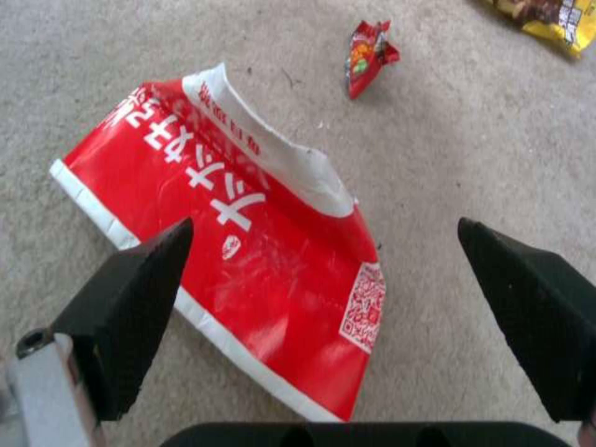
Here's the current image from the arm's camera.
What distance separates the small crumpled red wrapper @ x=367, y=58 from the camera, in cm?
It's 24.9 cm away.
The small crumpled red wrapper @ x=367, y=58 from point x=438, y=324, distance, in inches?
Somewhere around 6.5 in.
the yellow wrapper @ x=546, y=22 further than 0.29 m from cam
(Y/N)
Y.
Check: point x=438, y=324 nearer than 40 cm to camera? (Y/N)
Y.
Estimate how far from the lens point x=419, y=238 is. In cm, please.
It's 21.3 cm away.
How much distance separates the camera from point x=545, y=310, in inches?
3.2 in or so.
